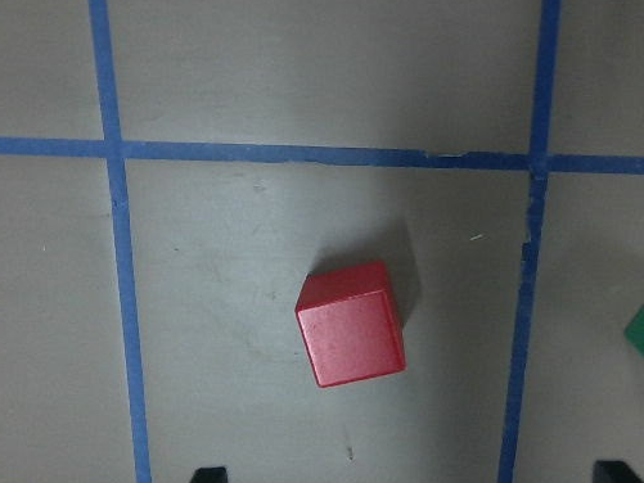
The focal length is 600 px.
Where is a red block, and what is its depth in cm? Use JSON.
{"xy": [346, 306], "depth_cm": 30.6}
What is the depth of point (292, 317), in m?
0.363
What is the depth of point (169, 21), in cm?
31.3
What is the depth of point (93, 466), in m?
0.399
